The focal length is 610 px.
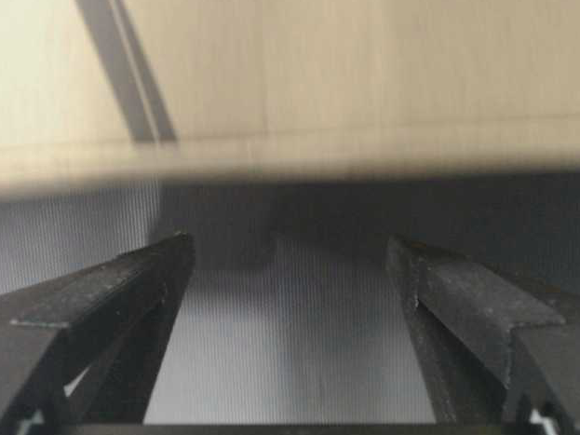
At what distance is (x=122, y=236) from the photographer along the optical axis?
0.603 feet

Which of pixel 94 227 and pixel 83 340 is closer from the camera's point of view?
pixel 83 340

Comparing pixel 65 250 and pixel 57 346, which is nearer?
pixel 57 346

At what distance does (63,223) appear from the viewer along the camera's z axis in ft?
0.604

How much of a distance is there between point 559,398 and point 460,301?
35 millimetres

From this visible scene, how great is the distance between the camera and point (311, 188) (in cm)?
17.9

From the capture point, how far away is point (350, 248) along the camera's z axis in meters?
0.181

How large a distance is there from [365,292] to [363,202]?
2.7 cm

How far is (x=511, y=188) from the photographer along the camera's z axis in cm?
17.6

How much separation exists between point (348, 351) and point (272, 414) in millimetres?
31

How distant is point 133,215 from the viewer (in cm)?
18.3

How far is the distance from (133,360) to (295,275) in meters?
0.065

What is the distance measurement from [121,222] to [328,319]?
2.73 inches

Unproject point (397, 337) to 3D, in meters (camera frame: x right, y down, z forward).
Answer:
(0.033, 0.037, 0.183)

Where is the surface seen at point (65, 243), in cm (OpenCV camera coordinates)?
(-6.9, 0.8, 18.5)

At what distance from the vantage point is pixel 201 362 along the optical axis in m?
0.187

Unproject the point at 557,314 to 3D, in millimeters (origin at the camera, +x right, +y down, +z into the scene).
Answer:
(42, 15, 96)

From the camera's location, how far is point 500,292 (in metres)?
0.106

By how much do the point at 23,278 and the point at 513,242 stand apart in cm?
14.9

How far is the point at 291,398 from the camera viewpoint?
0.187 metres

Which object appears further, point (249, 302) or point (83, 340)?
point (249, 302)
